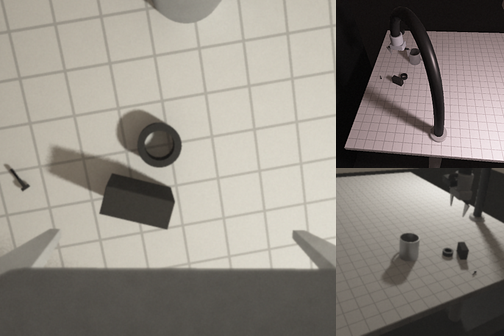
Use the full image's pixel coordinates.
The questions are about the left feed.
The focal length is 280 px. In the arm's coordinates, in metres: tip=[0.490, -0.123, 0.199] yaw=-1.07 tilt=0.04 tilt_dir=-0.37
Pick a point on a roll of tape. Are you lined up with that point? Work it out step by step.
Roll of tape: at (164, 158)
Going straight down, the gripper lands at: (157, 149)
Error right in the image ≈ 0.006 m
Error up in the image ≈ -0.007 m
Image right, in the arm's axes = (cos(yaw), sin(yaw)) = (cos(-1.07), sin(-1.07)) = (0.480, -0.877)
Image up, in the arm's axes = (-sin(yaw), cos(yaw)) = (0.877, 0.480)
Move = error right · image right + error up · image up = 0.006 · (0.480, -0.877) + (-0.007) · (0.877, 0.480) = (-0.003, -0.009) m
Goal = tip + move = (0.490, -0.123) + (-0.003, -0.009) = (0.487, -0.132) m
Distance to move = √((-0.003)² + (-0.009)²) = 0.009 m
Lined up (within 0.02 m)? 0.009 < 0.02, so yes
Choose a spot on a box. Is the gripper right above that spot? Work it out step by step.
Box: at (137, 201)
Going straight down, the gripper lands at: (157, 149)
Error right in the image ≈ -0.021 m
Error up in the image ≈ -0.042 m
Image right, in the arm's axes = (cos(yaw), sin(yaw)) = (cos(-1.07), sin(-1.07)) = (0.480, -0.877)
Image up, in the arm's axes = (-sin(yaw), cos(yaw)) = (0.877, 0.480)
Move = error right · image right + error up · image up = -0.021 · (0.480, -0.877) + (-0.042) · (0.877, 0.480) = (-0.047, -0.002) m
Goal = tip + move = (0.490, -0.123) + (-0.047, -0.002) = (0.443, -0.125) m
Distance to move = √((-0.047)² + (-0.002)²) = 0.047 m
Lined up (within 0.02 m)? 0.047 ≥ 0.02, so no
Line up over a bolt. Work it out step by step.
Bolt: at (20, 181)
Going straight down, the gripper lands at: (157, 149)
Error right in the image ≈ -0.151 m
Error up in the image ≈ -0.034 m
Image right, in the arm's axes = (cos(yaw), sin(yaw)) = (cos(-1.07), sin(-1.07)) = (0.480, -0.877)
Image up, in the arm's axes = (-sin(yaw), cos(yaw)) = (0.877, 0.480)
Move = error right · image right + error up · image up = -0.151 · (0.480, -0.877) + (-0.034) · (0.877, 0.480) = (-0.102, 0.116) m
Goal = tip + move = (0.490, -0.123) + (-0.102, 0.116) = (0.388, -0.007) m
Distance to move = √((-0.102)² + 0.116²) = 0.154 m
Lined up to begin with (within 0.02 m)? 0.154 ≥ 0.02, so no
